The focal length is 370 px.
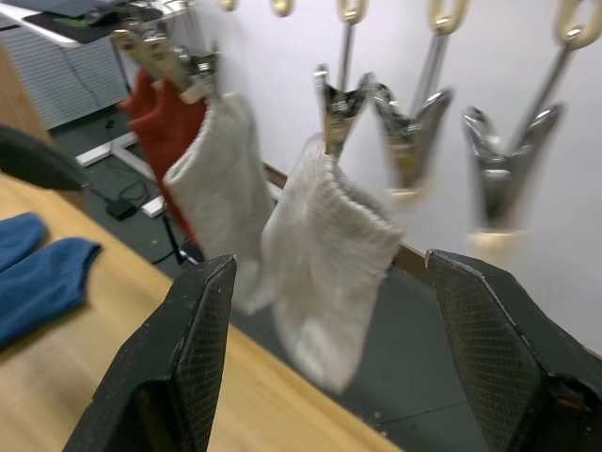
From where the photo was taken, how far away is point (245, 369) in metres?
0.32

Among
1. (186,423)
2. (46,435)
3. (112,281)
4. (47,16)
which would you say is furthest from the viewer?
(47,16)

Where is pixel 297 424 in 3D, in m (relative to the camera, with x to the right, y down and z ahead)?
(-0.001, 0.156, 0.289)

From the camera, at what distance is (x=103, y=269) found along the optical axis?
0.38 metres

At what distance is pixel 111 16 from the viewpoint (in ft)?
3.10

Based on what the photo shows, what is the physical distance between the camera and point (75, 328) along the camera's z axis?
0.34 meters

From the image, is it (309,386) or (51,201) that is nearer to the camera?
(309,386)

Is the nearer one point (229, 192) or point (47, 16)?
point (229, 192)

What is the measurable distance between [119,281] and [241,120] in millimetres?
211

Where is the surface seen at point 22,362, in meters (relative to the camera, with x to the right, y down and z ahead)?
(-0.239, 0.116, 0.316)

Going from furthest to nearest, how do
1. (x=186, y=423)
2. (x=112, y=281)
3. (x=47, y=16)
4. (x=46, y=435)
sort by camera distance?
(x=47, y=16)
(x=112, y=281)
(x=46, y=435)
(x=186, y=423)

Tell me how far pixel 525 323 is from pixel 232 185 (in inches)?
11.04

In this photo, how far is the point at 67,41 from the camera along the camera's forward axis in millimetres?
881

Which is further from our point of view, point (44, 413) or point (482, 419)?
point (44, 413)

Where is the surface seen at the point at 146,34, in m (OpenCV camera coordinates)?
(-0.108, -0.137, 0.257)

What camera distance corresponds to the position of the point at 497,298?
7.1cm

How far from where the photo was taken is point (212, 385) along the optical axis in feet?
0.26

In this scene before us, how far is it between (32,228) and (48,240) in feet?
0.09

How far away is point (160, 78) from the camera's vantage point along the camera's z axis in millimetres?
281

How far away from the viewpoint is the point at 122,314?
0.35 metres

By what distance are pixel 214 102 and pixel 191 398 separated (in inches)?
9.82

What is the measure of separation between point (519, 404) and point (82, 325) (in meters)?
0.37
